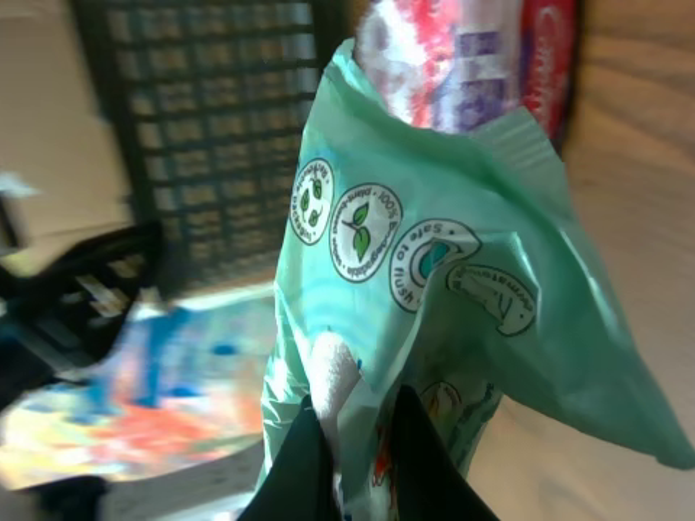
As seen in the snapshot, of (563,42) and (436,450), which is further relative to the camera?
(563,42)

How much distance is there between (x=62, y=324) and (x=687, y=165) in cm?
32.8

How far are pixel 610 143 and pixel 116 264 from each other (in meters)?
0.29

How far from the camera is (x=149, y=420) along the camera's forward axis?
3.778 ft

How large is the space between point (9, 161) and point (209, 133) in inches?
22.31

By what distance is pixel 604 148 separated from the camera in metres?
0.20

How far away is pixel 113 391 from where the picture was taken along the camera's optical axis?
3.605 feet

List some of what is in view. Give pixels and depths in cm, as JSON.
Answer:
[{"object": "mint-green crinkled plastic packet", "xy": [429, 268], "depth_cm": 8.3}]

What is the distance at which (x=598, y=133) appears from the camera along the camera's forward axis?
19.9 centimetres

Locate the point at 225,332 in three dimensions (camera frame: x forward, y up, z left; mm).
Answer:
(1100, -167, 286)

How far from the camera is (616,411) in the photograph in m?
0.09

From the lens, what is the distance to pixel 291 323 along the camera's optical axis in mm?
102

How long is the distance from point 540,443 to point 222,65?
1.537 feet

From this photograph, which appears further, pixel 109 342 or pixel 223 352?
pixel 223 352

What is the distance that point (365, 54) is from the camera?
0.845 feet

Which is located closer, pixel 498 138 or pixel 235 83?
pixel 498 138

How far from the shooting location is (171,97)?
0.51 meters

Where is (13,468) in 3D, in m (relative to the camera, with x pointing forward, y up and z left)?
(1.118, -0.497, 0.799)
